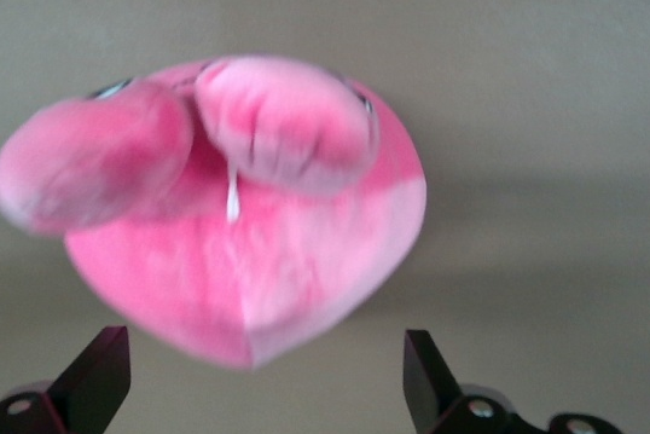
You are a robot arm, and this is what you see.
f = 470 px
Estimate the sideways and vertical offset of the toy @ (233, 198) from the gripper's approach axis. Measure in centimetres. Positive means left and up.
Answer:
(1.5, 4.7)
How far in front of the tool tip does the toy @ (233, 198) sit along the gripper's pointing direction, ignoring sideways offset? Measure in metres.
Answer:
0.019
